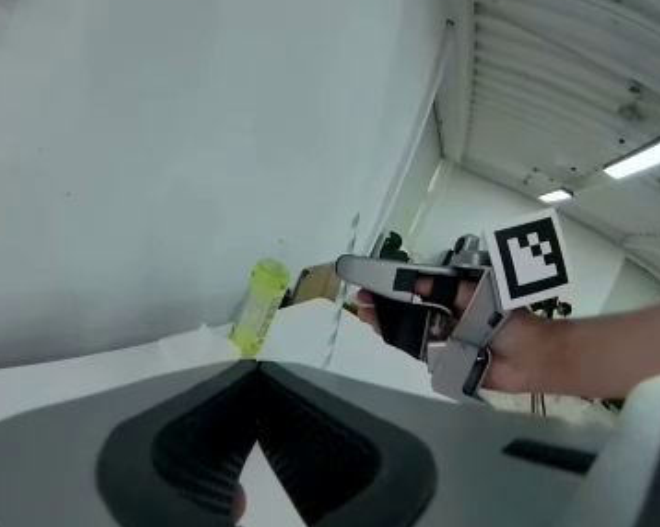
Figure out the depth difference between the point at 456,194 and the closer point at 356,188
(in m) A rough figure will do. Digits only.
3.8
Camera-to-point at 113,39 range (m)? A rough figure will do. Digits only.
0.2
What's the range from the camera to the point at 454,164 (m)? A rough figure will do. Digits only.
5.0
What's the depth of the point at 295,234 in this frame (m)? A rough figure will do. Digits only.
0.9
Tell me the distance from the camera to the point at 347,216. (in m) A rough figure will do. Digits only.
1.3
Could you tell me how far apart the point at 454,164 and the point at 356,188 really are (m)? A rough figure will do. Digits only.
4.6
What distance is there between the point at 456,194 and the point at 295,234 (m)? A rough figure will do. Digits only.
4.9
